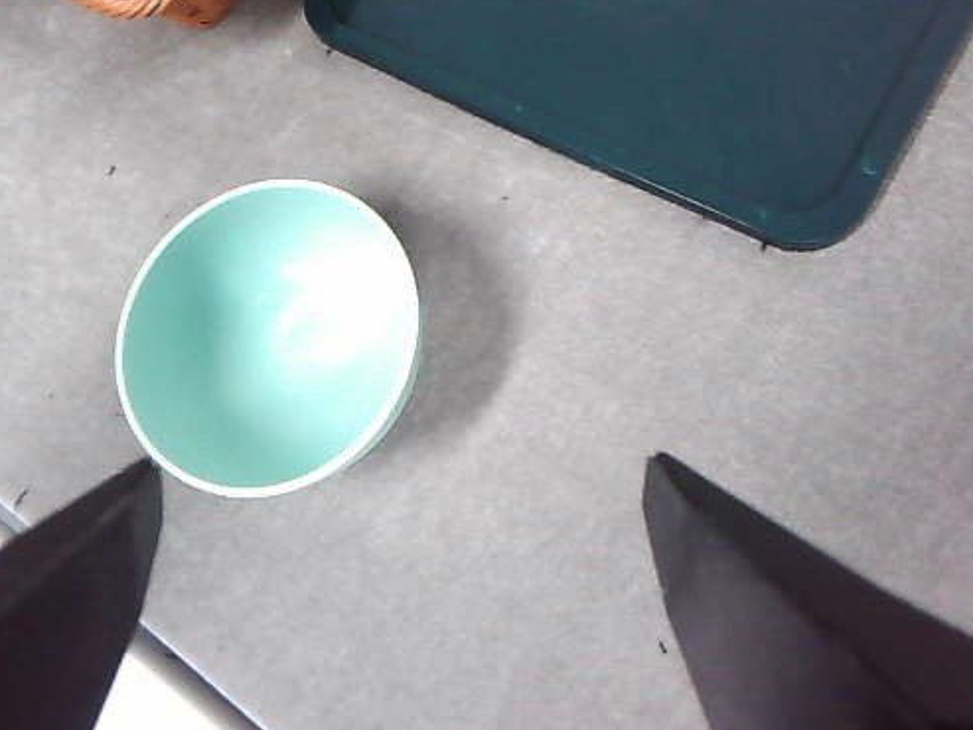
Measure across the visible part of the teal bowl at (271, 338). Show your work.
Real size ≈ 12.1 cm
Edge pixels: (267, 182), (267, 496)
Apparent size = 496 - 182 = 314 px
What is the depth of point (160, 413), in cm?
35.9
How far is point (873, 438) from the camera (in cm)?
30.9
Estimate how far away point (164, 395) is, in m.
0.365
